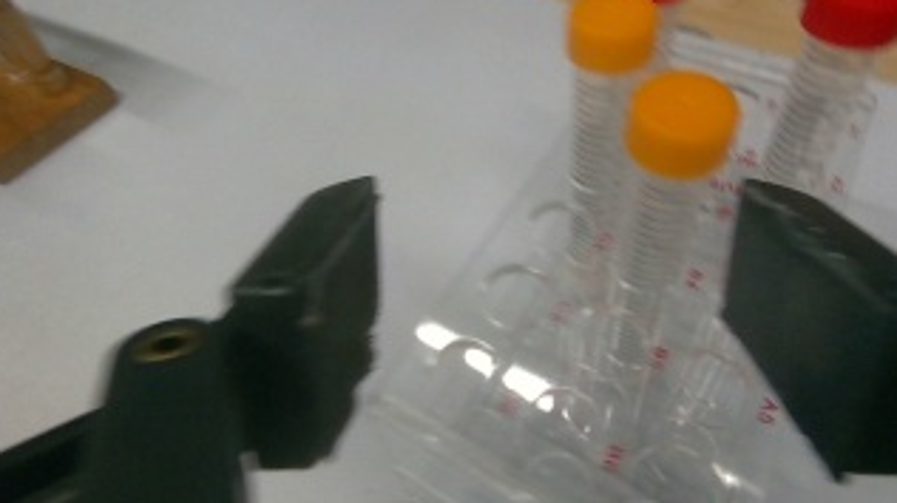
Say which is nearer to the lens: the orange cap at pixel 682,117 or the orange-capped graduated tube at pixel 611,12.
the orange cap
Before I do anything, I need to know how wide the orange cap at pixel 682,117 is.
approximately 0.019 meters
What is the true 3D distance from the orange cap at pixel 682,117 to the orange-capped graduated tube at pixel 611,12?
approximately 0.036 meters
